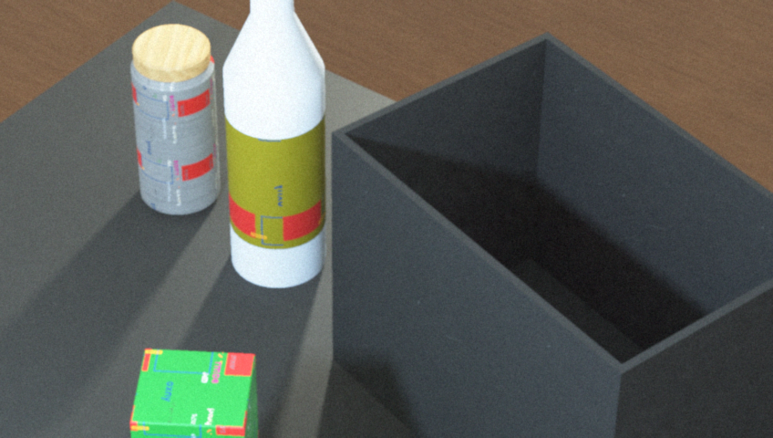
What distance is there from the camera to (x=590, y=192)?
1.65m

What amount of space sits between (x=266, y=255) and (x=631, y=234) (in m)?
0.29

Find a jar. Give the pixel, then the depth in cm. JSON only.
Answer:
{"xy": [175, 119], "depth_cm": 172.6}

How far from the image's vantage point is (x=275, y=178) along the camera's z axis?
165.9 cm

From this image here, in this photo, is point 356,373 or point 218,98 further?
point 218,98

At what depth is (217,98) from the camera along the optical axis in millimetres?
1918

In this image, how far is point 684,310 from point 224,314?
1.177ft

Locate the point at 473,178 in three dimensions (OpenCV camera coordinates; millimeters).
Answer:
(66, -31, 1652)

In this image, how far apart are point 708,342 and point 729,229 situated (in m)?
0.15

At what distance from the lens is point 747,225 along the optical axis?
1512mm

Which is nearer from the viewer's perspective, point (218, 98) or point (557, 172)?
point (557, 172)

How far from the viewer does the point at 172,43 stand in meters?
1.72

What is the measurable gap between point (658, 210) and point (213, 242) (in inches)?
15.17

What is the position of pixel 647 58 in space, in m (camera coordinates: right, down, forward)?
(0.389, -0.238, 3.257)

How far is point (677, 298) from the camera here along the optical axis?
5.296 feet

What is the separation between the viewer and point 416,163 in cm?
159.8

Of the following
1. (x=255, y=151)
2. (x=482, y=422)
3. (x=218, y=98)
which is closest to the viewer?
(x=482, y=422)

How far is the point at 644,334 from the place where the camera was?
166.8 centimetres
